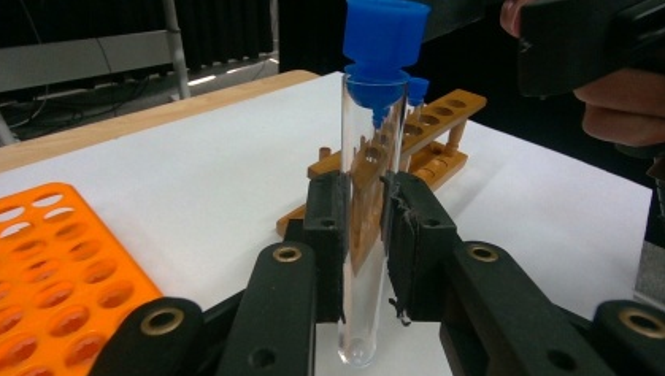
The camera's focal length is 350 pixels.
viewer distance to the surface at [261, 49] (centimetres):
260.3
the surface at [13, 19] distance from lens (centimetres):
149.2
distance camera to the surface at [148, 132] (centimetres):
42.0
estimated 3D distance, the surface at [330, 262] to the surface at [261, 49] (centimetres):
279.0
distance from camera to the surface at [294, 86] (centimetres):
58.0
estimated 3D distance, the surface at [13, 19] to the surface at [468, 292] (centimetres):
214.1
